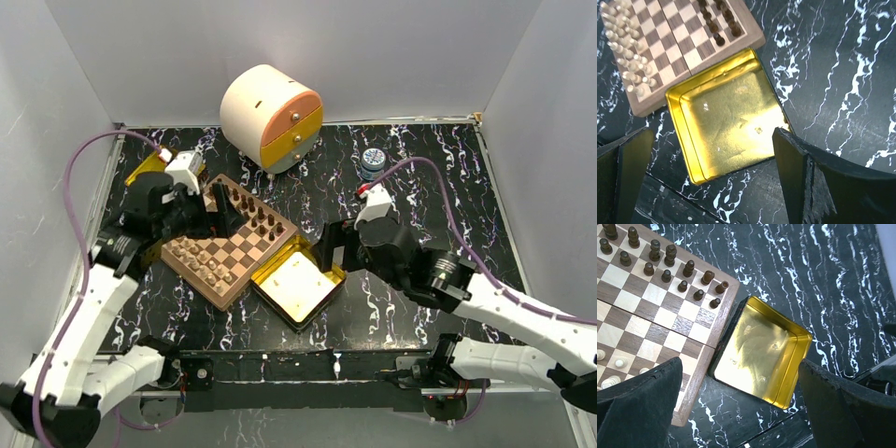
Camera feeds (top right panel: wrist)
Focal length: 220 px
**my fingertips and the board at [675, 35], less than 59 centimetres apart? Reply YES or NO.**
YES

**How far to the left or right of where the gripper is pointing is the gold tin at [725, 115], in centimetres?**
About 1.5 centimetres to the right, I think.

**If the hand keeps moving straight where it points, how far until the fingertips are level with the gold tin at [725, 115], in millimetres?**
151 millimetres in the pointing direction.

